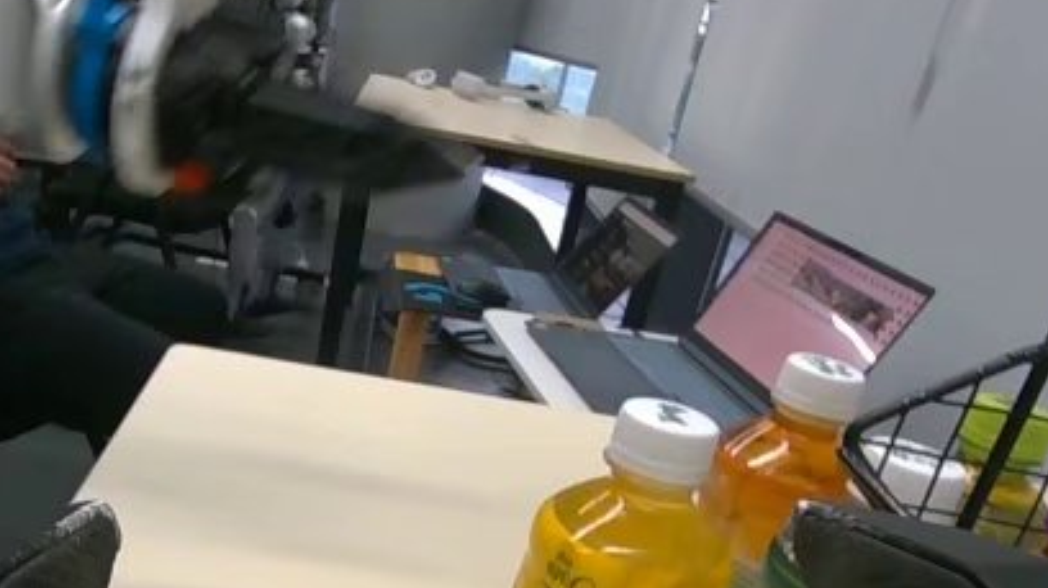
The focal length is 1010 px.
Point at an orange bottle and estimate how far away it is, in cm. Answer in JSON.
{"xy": [777, 460], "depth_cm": 33.8}
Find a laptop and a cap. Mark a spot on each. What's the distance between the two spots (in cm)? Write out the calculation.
Laptop: at (805, 294), depth ~ 125.5 cm
Cap: at (663, 440), depth ~ 29.7 cm
Offset across the image ~ 47.5 cm
Depth offset = 125.5 - 29.7 = 95.8 cm
Total distance = sqrt(offset across the image**2 + depth offset**2) = sqrt(47.5**2 + 95.8**2) = 106.9 cm
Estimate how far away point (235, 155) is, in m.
0.372
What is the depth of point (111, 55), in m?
0.354
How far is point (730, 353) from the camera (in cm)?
132.9
